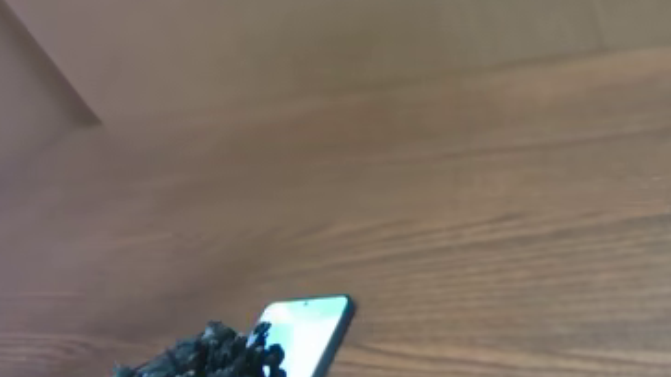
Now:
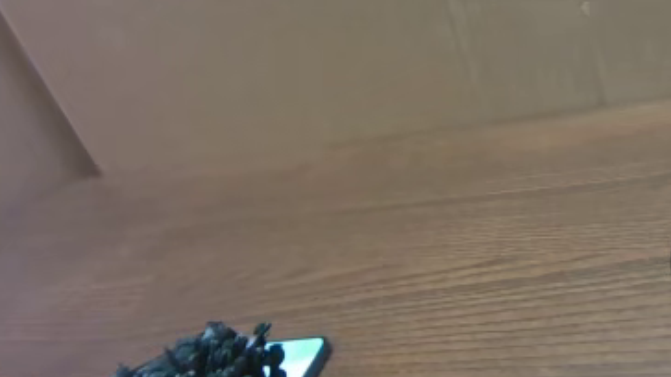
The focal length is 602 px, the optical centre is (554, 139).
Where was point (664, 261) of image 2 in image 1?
[668, 219]
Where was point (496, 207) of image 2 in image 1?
[502, 161]
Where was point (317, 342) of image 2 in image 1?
[341, 301]
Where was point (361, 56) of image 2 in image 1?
[356, 3]
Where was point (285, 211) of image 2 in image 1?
[293, 164]
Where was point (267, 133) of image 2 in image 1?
[265, 81]
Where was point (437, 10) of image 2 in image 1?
out of view
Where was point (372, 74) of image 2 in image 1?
[368, 22]
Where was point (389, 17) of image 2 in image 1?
out of view
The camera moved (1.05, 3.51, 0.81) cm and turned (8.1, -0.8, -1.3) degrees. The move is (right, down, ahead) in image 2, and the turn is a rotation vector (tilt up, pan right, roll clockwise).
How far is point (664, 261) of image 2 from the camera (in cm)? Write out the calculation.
Same point in image 1: (668, 219)
Lens distortion: small
Without the rotation = (668, 219) rotated by (-8.1, 0.8, 1.3) degrees = (677, 311)
Parallax in y = 311 - 261 = 50 px
Pixels from centre = 311 - 139 = 172 px
Depth = (focal length * move down - pixels from centre * move ahead) / parallax = (602 * 3.51 - 172 * 0.81) / 50 = (2113.02 - 139.32) / 50 = 1973.7 / 50 = 39.5 cm
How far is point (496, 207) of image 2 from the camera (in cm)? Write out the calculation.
Same point in image 1: (502, 161)
Lens distortion: small
Without the rotation = (502, 161) rotated by (-8.1, 0.8, 1.3) degrees = (508, 246)
Parallax in y = 246 - 207 = 39 px
Pixels from centre = 246 - 139 = 107 px
Depth = (focal length * move down - pixels from centre * move ahead) / parallax = (602 * 3.51 - 107 * 0.81) / 39 = (2113.02 - 86.67) / 39 = 2026.35 / 39 = 52.0 cm
